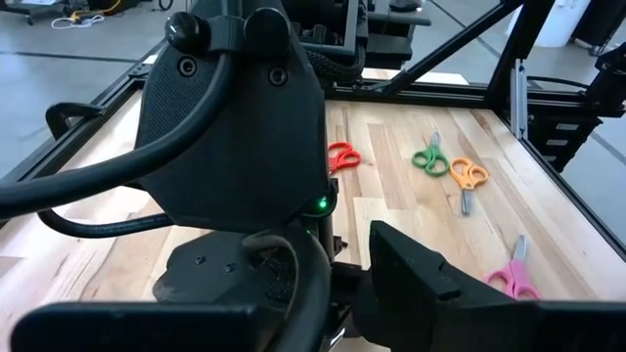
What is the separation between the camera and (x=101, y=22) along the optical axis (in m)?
3.542

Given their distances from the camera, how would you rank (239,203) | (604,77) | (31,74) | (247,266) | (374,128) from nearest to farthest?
(239,203), (247,266), (374,128), (604,77), (31,74)

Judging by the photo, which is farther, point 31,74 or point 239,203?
point 31,74

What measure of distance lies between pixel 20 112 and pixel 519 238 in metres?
2.838

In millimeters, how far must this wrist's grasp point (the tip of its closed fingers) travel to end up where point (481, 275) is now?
304

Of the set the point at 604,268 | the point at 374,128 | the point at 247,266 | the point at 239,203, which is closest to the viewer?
the point at 239,203

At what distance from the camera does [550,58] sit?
343.4 centimetres

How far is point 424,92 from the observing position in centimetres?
65.3

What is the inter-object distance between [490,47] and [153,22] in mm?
3896

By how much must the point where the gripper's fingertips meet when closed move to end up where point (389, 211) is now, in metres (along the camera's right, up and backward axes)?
(0.086, -0.024, -0.303)

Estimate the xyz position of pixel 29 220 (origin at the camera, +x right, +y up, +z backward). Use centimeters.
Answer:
(-33.0, -4.8, -36.2)

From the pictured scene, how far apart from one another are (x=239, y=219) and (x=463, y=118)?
616 millimetres

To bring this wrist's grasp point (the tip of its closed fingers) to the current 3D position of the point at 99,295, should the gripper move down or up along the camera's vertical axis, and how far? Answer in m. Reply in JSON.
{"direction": "down", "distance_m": 0.093}

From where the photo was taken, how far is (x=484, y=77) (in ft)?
9.548

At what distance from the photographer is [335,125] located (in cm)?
56.5

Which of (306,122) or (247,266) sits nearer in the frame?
(306,122)

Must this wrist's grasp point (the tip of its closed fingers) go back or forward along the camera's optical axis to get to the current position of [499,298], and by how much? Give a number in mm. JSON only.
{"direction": "back", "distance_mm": 50}

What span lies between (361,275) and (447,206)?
29.4cm

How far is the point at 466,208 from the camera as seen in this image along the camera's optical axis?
1.380 feet

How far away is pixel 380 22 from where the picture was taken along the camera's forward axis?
1003mm

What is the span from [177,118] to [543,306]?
0.091 m

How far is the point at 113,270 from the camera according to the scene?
322mm

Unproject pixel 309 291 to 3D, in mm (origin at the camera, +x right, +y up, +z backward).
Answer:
(-1, -24, -68)

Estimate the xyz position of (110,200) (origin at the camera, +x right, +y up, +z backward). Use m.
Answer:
(-0.258, -0.028, -0.394)

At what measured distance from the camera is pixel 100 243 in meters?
0.346

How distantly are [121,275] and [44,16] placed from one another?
4.785 metres

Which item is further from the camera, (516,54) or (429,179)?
(516,54)
